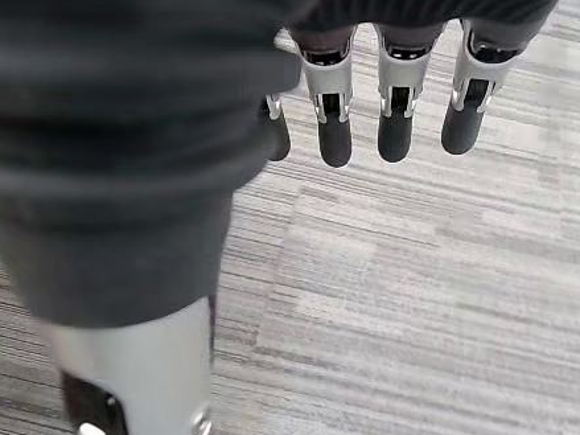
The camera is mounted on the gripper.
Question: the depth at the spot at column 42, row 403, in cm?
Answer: Approximately 50.9 centimeters

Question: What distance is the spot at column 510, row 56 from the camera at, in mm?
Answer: Approximately 135 millimeters

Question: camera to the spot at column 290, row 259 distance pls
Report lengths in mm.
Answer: Approximately 614 millimeters

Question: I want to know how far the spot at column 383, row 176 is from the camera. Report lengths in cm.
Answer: Approximately 70.0 centimeters

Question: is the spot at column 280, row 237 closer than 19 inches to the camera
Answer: No

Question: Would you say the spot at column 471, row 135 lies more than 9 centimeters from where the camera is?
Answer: Yes

